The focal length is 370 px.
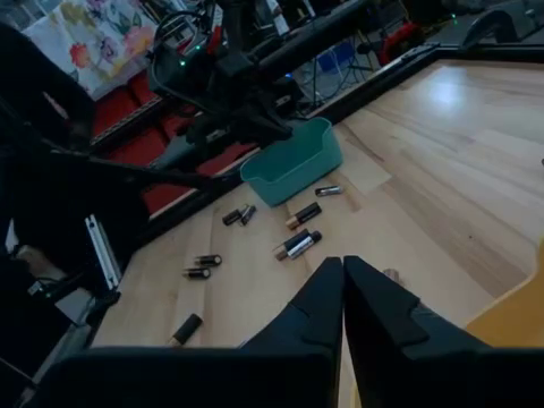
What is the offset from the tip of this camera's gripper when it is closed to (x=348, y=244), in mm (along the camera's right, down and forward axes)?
(58, 22, 268)

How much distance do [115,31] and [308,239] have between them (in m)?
2.393

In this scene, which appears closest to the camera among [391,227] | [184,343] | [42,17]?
[391,227]

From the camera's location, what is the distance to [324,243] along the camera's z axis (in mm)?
403

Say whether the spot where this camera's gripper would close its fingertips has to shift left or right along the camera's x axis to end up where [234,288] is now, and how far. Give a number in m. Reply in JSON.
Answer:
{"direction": "left", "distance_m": 0.064}

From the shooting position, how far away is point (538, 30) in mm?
2670

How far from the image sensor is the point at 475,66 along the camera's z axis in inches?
22.03

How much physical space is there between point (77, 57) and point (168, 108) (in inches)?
22.97

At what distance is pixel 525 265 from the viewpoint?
237 mm

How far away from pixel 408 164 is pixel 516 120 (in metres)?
0.124

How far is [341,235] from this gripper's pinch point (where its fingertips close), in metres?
0.294

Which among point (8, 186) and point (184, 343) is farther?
point (8, 186)

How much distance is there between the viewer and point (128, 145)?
2.699 m

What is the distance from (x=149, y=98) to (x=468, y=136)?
8.121ft

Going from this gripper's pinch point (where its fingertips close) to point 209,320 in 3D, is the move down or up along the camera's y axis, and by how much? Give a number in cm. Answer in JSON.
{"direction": "down", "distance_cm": 10.8}

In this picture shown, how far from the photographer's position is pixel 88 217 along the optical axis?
72.9 centimetres

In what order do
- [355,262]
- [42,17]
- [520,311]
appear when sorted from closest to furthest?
[355,262]
[520,311]
[42,17]

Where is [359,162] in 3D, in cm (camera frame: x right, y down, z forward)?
(12.5, -5.9, 51.6)

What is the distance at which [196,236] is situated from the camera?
2.122 feet

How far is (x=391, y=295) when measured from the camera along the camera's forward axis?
2.98 inches

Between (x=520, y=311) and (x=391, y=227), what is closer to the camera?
(x=520, y=311)

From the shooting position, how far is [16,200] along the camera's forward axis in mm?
804

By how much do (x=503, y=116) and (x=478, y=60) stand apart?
9.11 inches

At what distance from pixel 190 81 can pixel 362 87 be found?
0.373 metres

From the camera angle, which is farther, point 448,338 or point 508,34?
point 508,34

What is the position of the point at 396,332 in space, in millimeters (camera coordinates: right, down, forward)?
(21, 22, 61)

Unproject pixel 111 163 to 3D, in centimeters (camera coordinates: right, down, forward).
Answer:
(-29.7, -7.5, 71.5)
